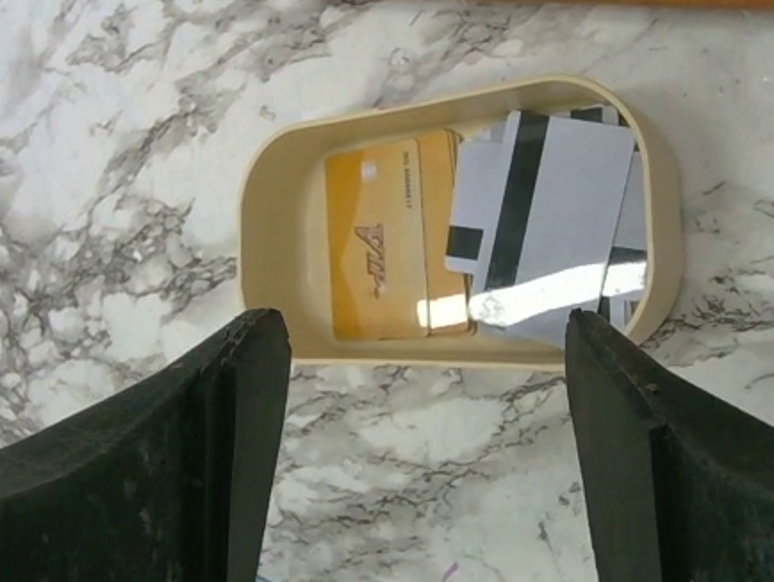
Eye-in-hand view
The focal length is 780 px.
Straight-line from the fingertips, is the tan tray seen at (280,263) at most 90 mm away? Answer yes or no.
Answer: No
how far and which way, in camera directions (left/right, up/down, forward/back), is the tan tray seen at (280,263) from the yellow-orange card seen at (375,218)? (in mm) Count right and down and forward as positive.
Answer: -45, +20, +11
